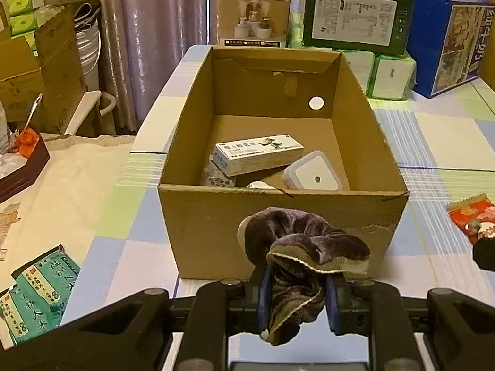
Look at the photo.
The Euclidean distance from the green carton at x=356, y=9 to the table at x=473, y=137 measures 34.1 centimeters.
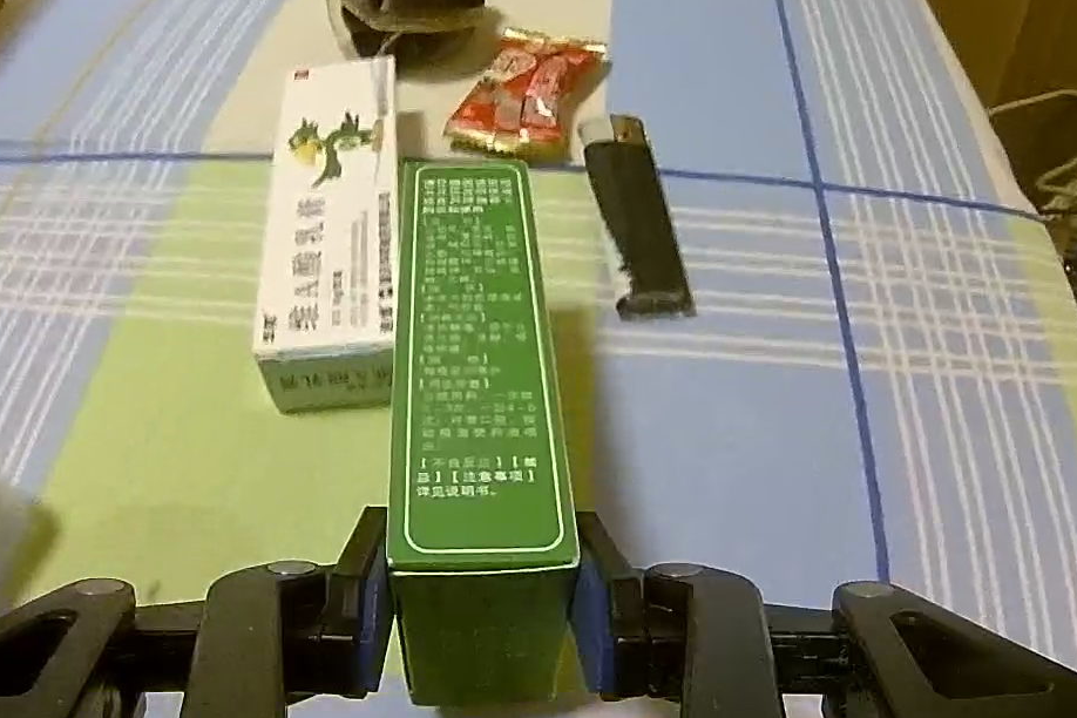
The Euclidean distance from the white box at x=331, y=262 to the black lighter at x=642, y=227 measures 9.8 centimeters.
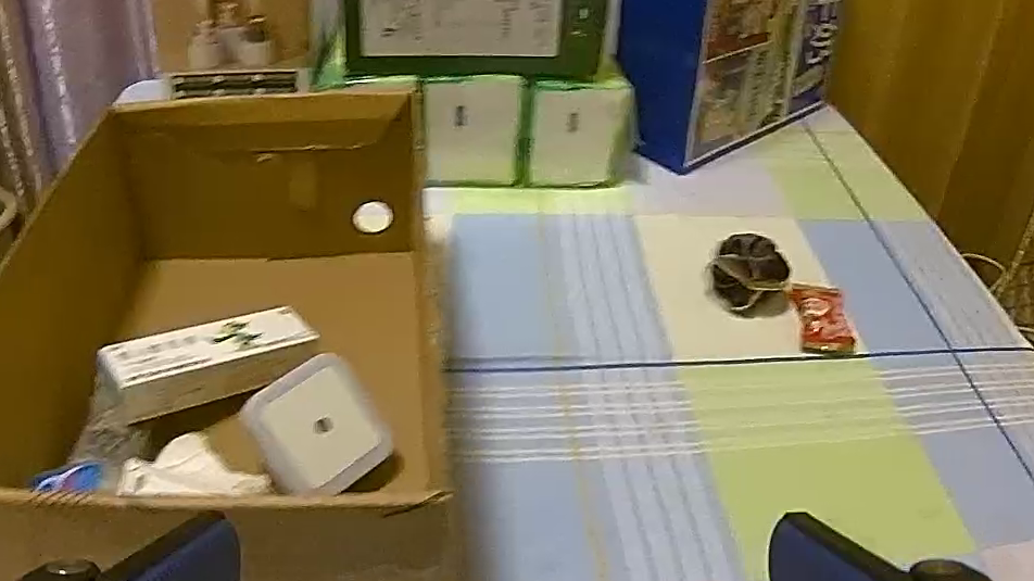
The Euclidean distance from the long white-green carton at x=209, y=360 to the red snack packet at x=822, y=318 measures 41.6 centimeters.
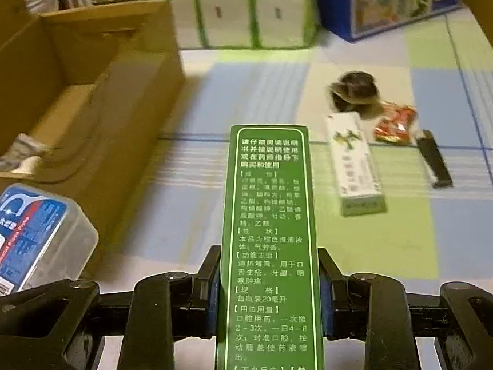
The Euclidean distance from the white toothpaste carton at x=354, y=171 to the black lighter at x=435, y=160 measures 10.1 centimeters.
